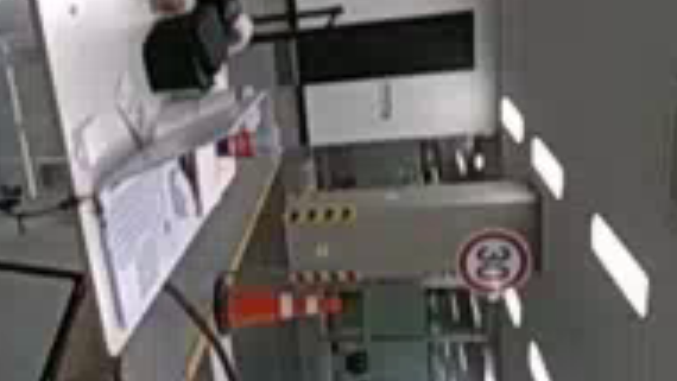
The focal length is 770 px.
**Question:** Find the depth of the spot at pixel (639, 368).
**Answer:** From the lens, the spot at pixel (639, 368) is about 5477 millimeters away.

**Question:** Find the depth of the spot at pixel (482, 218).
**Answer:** From the lens, the spot at pixel (482, 218) is about 8449 millimeters away.

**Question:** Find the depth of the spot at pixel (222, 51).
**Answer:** From the lens, the spot at pixel (222, 51) is about 1588 millimeters away.

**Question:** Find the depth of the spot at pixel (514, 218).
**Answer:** From the lens, the spot at pixel (514, 218) is about 8464 millimeters away.

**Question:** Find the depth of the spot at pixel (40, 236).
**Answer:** From the lens, the spot at pixel (40, 236) is about 2472 millimeters away.

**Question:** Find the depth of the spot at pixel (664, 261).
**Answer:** From the lens, the spot at pixel (664, 261) is about 4989 millimeters away.

